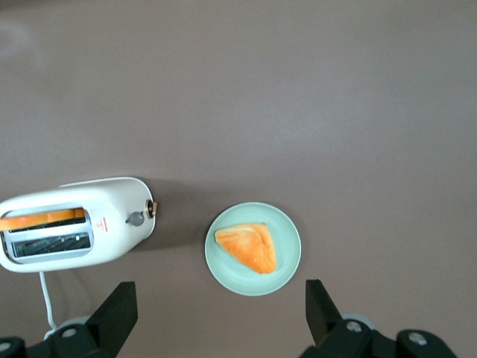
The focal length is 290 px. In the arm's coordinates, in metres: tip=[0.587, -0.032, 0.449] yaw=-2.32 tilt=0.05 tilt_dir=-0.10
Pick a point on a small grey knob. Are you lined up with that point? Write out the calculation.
Small grey knob: at (135, 219)
Where the gripper would land: (244, 185)
Gap right in the image ≈ -0.175 m
Gap up in the image ≈ -0.038 m
Image right, in the arm's axes = (cos(yaw), sin(yaw)) = (cos(-2.32), sin(-2.32)) = (-0.681, -0.732)
Image up, in the arm's axes = (-sin(yaw), cos(yaw)) = (0.732, -0.681)
Move = gap right · image right + gap up · image up = -0.175 · (-0.681, -0.732) + (-0.038) · (0.732, -0.681) = (0.091, 0.154) m
Target = tip + move = (0.587, -0.032) + (0.091, 0.154) = (0.678, 0.122) m
Distance to move = √(0.091² + 0.154²) = 0.179 m
Lined up (within 0.02 m)? 0.179 ≥ 0.02, so no
